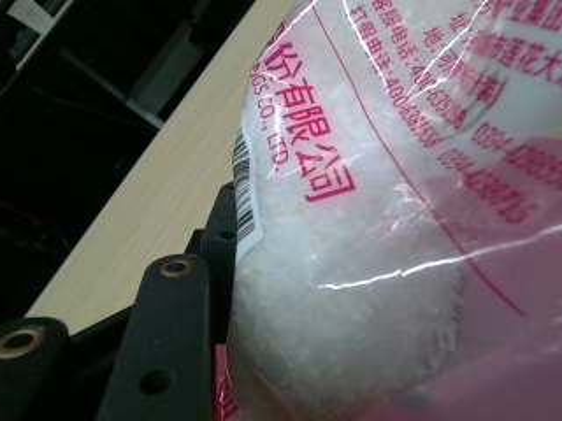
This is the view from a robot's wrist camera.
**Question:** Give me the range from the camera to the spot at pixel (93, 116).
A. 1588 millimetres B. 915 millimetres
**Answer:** A. 1588 millimetres

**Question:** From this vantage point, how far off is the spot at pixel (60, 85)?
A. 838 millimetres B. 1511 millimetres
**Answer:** B. 1511 millimetres

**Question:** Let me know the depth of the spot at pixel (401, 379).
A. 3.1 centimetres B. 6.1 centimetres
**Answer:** B. 6.1 centimetres

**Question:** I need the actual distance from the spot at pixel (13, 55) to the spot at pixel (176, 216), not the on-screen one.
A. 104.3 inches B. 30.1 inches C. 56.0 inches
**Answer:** C. 56.0 inches

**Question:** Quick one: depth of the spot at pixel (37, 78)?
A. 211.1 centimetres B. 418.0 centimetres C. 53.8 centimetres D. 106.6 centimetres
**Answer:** D. 106.6 centimetres

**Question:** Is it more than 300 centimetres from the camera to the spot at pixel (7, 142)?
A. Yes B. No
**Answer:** B. No

